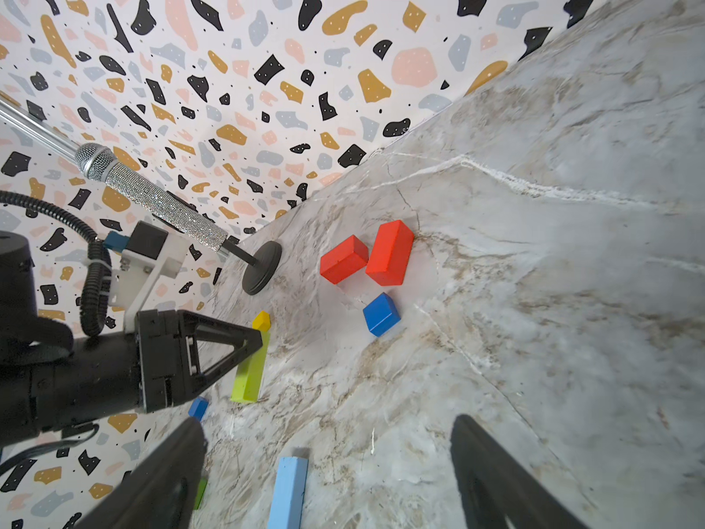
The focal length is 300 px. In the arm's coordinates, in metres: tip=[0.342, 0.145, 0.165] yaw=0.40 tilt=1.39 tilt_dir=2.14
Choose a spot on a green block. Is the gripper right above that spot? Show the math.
Green block: pixel (250, 370)
Spot straight below the gripper: (513, 511)
Error right in the picture ~ -0.151 m
Error up in the picture ~ 0.107 m
Picture right, in the arm's axes = (cos(yaw), sin(yaw)) = (cos(0.40), sin(0.40)) = (0.921, 0.389)
Picture up, in the arm's axes = (-sin(yaw), cos(yaw)) = (-0.389, 0.921)
Move = error right * picture right + error up * picture up = -0.151 * (0.921, 0.389) + 0.107 * (-0.389, 0.921) = (-0.181, 0.040) m
Goal = tip + move = (0.342, 0.145) + (-0.181, 0.040) = (0.161, 0.185) m
Distance to move = sqrt((-0.181)**2 + 0.040**2) = 0.185 m
Lined up (within 0.02 m)? 0.185 >= 0.02, so no
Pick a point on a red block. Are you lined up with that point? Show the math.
Red block: pixel (394, 239)
Spot straight below the gripper: (513, 511)
Error right in the picture ~ -0.009 m
Error up in the picture ~ 0.211 m
Picture right, in the arm's axes = (cos(yaw), sin(yaw)) = (cos(0.40), sin(0.40)) = (0.921, 0.389)
Picture up, in the arm's axes = (-sin(yaw), cos(yaw)) = (-0.389, 0.921)
Move = error right * picture right + error up * picture up = -0.009 * (0.921, 0.389) + 0.211 * (-0.389, 0.921) = (-0.090, 0.191) m
Goal = tip + move = (0.342, 0.145) + (-0.090, 0.191) = (0.252, 0.336) m
Distance to move = sqrt((-0.090)**2 + 0.191**2) = 0.211 m
Lined up (within 0.02 m)? 0.211 >= 0.02, so no
